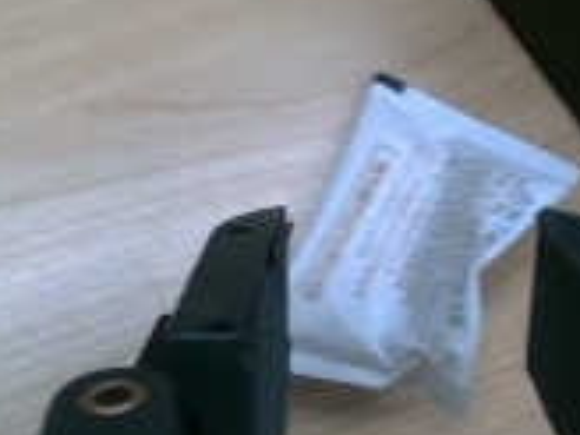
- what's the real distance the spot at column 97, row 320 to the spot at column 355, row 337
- I'd say 1.8 in.
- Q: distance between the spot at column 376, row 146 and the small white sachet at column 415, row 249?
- The distance is about 0.9 in.
